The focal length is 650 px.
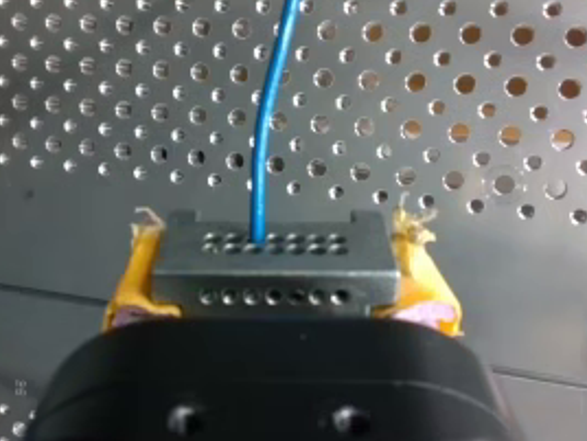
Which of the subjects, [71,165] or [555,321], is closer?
[555,321]

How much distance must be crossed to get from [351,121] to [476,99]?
53 millimetres

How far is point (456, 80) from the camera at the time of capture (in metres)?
0.276

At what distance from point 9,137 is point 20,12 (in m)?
0.064

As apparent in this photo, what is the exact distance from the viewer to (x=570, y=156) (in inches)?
10.58

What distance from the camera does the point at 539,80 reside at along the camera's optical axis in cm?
26.7

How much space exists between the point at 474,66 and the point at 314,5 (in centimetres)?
7.4

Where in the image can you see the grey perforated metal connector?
[270, 255]

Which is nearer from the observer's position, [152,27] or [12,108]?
[152,27]

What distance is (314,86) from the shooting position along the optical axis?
29.3cm

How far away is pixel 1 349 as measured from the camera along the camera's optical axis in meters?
0.362

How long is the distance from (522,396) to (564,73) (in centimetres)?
13.6

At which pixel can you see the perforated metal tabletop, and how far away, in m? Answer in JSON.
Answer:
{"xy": [577, 270], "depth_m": 0.274}

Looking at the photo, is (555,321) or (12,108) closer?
(555,321)

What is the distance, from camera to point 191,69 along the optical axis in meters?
0.307

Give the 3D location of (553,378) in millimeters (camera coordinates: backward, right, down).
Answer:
(-284, 110, 67)

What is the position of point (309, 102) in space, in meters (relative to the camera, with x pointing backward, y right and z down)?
(-0.294, 0.007, -0.053)

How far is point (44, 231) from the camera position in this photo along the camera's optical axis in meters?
0.343

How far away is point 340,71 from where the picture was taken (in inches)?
11.36
